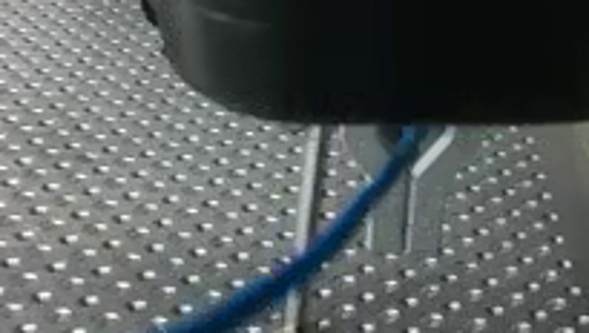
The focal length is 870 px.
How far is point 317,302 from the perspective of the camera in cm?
38.9

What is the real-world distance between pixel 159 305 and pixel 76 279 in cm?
4.1

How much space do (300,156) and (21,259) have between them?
16.3cm

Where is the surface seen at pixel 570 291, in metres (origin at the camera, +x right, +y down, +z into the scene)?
(0.133, 0.060, 0.413)

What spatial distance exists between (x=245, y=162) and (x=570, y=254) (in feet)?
0.586

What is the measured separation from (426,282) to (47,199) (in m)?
0.190

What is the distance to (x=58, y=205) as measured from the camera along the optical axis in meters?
0.439

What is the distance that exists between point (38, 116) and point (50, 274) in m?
0.140

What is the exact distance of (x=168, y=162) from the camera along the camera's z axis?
47.4 centimetres

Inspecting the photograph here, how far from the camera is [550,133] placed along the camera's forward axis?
537 millimetres

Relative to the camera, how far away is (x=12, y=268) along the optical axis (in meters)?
0.392

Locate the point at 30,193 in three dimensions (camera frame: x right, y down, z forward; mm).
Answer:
(-131, 14, 442)

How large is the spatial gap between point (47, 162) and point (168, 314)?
134mm

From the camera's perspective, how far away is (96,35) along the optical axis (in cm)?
59.8

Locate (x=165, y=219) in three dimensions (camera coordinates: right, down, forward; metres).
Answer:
(-0.063, 0.026, 0.431)

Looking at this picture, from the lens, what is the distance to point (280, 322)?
0.376 metres

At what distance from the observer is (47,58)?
1.850 ft

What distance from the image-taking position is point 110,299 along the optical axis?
38.0 cm
